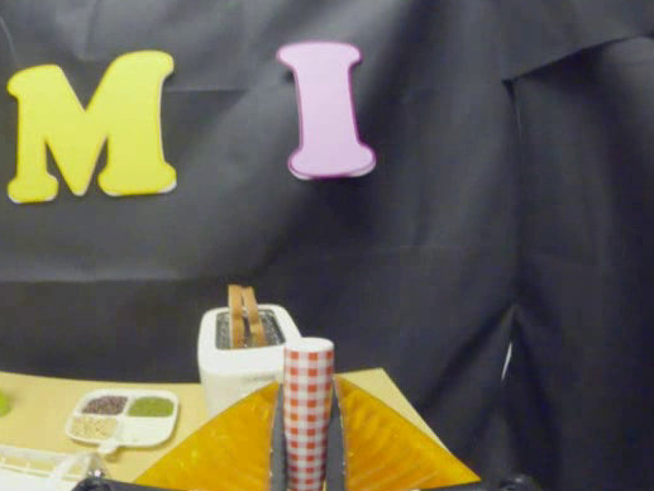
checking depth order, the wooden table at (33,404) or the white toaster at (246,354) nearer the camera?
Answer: the white toaster
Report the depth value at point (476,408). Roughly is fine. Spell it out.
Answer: eighty-nine centimetres
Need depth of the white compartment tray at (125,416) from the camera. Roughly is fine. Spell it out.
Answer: forty-nine centimetres
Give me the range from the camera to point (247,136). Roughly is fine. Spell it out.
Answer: sixty-nine centimetres
